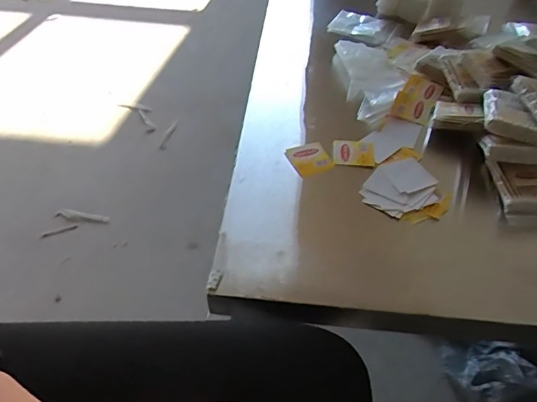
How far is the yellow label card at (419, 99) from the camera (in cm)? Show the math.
Edge pixels: (423, 76), (404, 119)
True size: about 5.8 cm
Size in the image = sqrt((423 - 404)^2 + (119 - 76)^2) = 47 px
Focal length: about 450 px
Depth = focal length * true size / size in the image = 450 * 5.8 / 47 = 55.5 cm
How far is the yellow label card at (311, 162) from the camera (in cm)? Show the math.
Edge pixels: (290, 164), (326, 152)
True size: about 4.0 cm
Size in the image = sqrt((326 - 290)^2 + (164 - 152)^2) = 38 px
Depth = focal length * true size / size in the image = 450 * 4.0 / 38 = 47.4 cm
